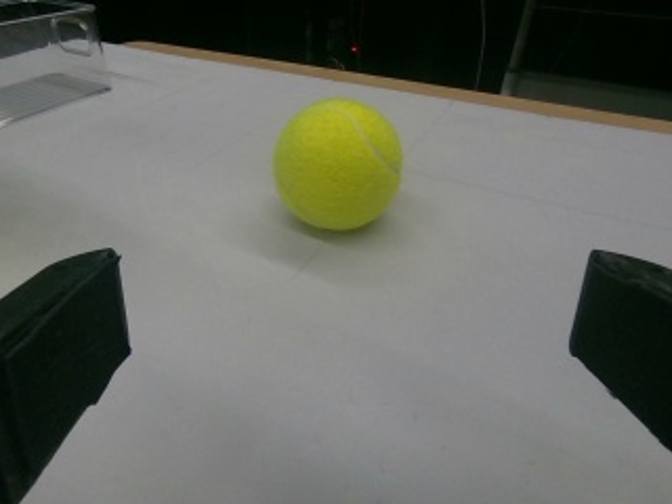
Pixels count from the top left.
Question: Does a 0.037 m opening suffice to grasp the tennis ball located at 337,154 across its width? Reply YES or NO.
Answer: NO

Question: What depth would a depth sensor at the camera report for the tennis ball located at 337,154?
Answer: 0.205 m

